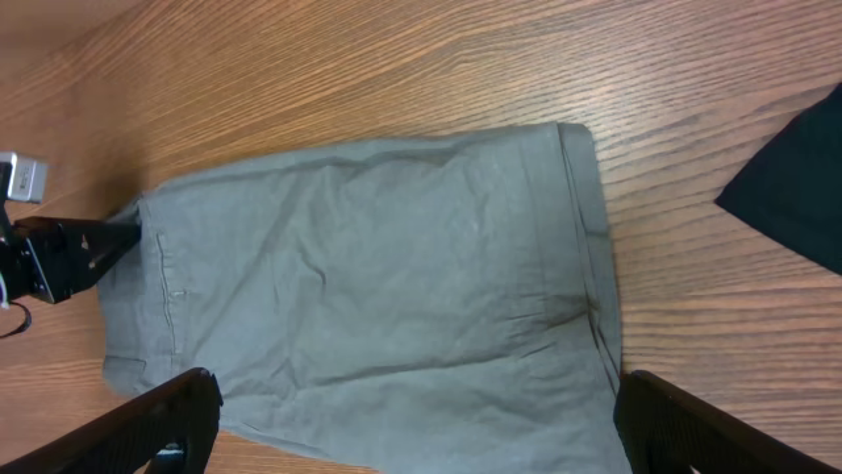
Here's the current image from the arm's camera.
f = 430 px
Does the hand's line of travel pass the grey garment seen at (375, 274) at a distance of 2 inches or less? True or false?
false

In this picture, the small grey box seen at (28, 182) is left of the gripper or right? Answer in a sentence.
To reach the small grey box seen at (28, 182), the hand has to go left.

how far is the small grey box seen at (28, 182) in front of gripper along the direction its pointing
No need to be exact. Answer in a sentence.
The remaining forward travel before the fingers are even with the small grey box seen at (28, 182) is 11 inches.

